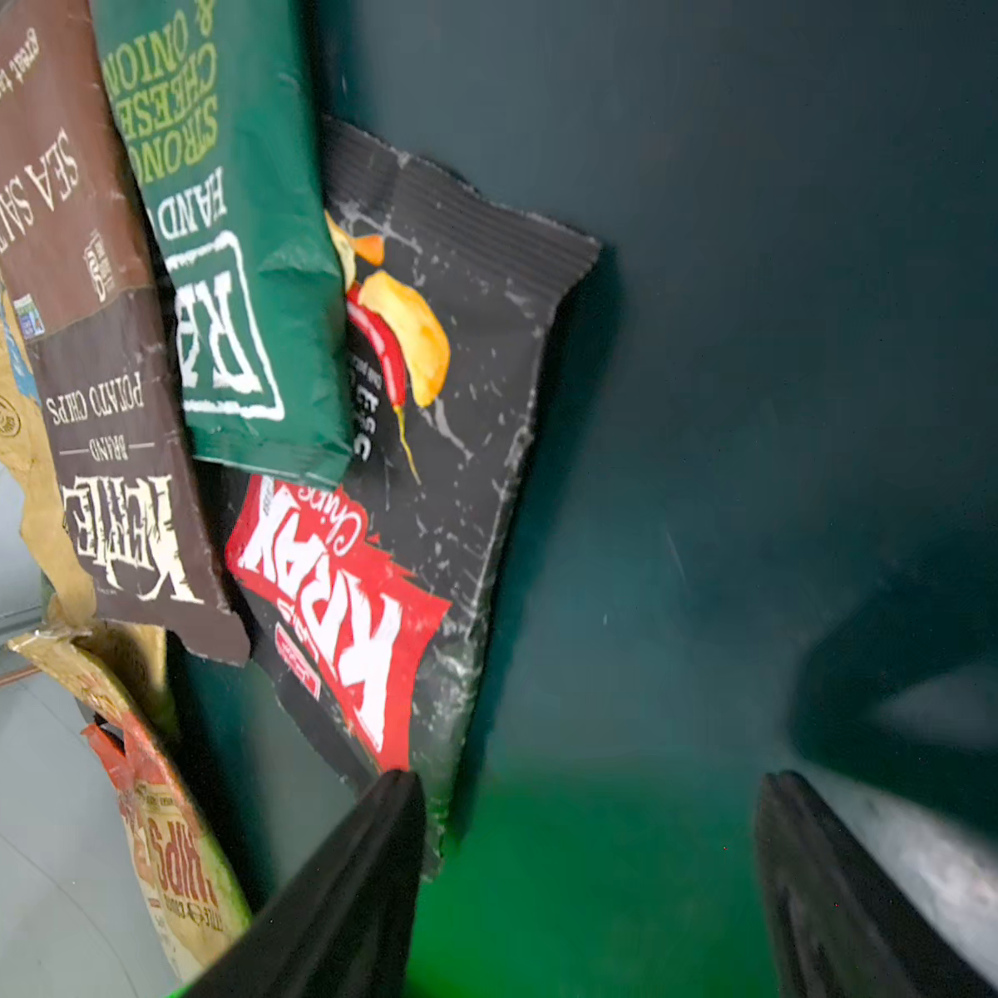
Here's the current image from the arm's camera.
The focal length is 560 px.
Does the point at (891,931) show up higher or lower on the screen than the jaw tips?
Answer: lower
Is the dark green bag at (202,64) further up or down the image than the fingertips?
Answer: up
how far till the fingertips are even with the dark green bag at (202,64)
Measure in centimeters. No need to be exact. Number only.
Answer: 13
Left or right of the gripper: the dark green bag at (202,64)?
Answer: left
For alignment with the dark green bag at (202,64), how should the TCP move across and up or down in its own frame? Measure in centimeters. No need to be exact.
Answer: left by 11, up by 12
